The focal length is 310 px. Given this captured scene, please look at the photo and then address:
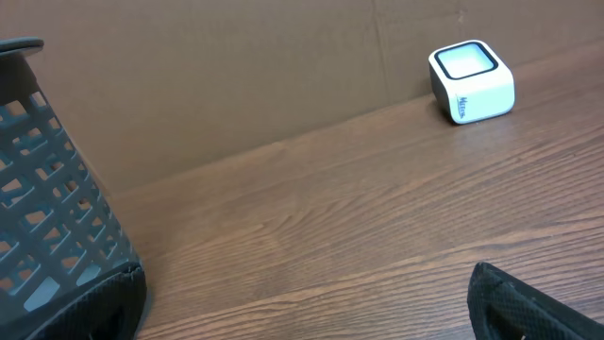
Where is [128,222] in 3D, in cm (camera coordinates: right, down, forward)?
(-31.0, 9.1, 54.1)

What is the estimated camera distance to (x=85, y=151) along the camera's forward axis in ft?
2.180

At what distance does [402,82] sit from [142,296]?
596 mm

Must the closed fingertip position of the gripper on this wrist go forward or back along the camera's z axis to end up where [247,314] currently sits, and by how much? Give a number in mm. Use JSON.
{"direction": "forward", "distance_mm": 202}

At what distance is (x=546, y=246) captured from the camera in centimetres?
25.9

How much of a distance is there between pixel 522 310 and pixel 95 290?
3.91 inches

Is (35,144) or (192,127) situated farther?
(192,127)

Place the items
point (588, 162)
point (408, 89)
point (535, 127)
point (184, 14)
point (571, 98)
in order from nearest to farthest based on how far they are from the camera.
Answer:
1. point (588, 162)
2. point (535, 127)
3. point (571, 98)
4. point (184, 14)
5. point (408, 89)

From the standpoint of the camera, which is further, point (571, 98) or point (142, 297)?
point (571, 98)

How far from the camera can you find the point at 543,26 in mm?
552

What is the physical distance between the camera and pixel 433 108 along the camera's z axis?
0.543 m

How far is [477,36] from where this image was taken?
0.558 m

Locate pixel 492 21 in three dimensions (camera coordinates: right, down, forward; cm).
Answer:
(34.0, -27.0, 54.6)

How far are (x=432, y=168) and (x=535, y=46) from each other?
15.38 inches

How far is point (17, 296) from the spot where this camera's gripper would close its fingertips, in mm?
228

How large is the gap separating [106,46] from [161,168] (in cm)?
26.0

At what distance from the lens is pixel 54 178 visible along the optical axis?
249 millimetres

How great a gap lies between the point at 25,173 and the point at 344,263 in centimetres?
28.0

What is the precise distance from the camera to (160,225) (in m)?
0.498

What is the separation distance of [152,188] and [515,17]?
2.530 ft

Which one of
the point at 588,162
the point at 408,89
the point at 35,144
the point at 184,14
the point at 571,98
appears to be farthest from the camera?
the point at 408,89

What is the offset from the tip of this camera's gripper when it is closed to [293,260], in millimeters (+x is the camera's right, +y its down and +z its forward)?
(-9, 65, 244)

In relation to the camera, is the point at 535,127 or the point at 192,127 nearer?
the point at 535,127

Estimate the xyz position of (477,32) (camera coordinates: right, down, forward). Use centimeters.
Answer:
(31.8, -25.3, 55.6)

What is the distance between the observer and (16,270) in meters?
0.209

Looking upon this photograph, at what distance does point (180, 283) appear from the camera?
365mm

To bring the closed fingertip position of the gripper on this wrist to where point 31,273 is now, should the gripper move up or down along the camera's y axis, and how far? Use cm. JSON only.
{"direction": "down", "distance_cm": 4.0}
